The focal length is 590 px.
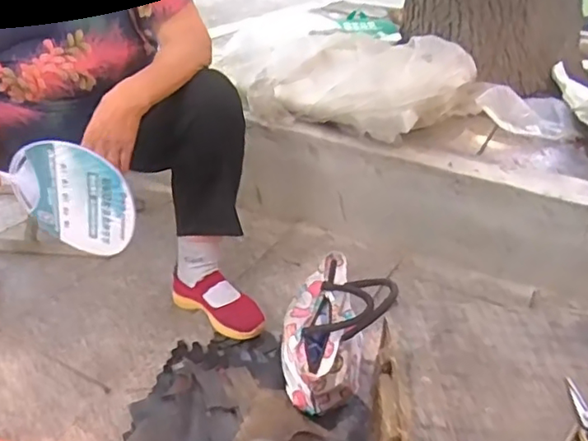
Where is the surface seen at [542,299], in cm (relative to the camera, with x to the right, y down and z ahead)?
(50.6, 16.0, 119.4)

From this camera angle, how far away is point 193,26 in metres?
1.045

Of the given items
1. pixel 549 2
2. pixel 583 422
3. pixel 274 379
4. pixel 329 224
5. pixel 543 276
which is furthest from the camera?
pixel 549 2

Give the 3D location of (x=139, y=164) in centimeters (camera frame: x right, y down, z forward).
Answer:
(-28.1, -10.1, 106.5)

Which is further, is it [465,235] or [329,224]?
[329,224]

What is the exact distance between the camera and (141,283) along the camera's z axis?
1.277 meters

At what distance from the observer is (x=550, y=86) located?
1.561 meters

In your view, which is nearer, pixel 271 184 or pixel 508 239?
pixel 508 239

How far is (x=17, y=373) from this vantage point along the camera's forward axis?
1.030m

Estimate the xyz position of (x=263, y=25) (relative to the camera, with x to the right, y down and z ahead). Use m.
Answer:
(-0.083, -0.536, 1.614)

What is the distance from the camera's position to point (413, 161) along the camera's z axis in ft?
4.051

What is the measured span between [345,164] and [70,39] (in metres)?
0.621

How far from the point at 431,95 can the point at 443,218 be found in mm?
274

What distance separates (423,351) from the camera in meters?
0.804

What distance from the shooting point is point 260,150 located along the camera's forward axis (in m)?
1.443

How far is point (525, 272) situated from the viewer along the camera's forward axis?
1202 millimetres

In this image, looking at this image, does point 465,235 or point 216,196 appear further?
point 465,235

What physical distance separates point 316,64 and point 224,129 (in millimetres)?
397

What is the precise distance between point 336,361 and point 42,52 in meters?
0.722

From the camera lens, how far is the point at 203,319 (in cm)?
115.8

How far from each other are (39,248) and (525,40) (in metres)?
1.348

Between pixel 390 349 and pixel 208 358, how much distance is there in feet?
1.225

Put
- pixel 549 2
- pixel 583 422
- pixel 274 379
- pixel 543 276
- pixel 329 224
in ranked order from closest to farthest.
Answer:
pixel 583 422
pixel 274 379
pixel 543 276
pixel 329 224
pixel 549 2
